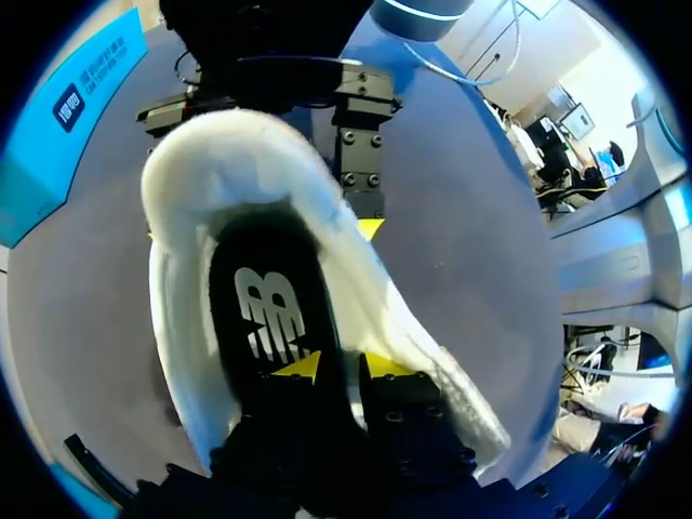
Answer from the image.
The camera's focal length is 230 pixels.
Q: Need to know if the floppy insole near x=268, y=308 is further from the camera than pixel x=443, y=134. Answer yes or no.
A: no
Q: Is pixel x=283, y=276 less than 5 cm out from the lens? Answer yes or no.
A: no
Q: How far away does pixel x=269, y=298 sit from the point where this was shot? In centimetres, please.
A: 10
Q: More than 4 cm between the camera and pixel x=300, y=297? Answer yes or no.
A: yes
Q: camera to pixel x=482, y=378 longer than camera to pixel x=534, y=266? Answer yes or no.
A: no
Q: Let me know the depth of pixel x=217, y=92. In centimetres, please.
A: 7
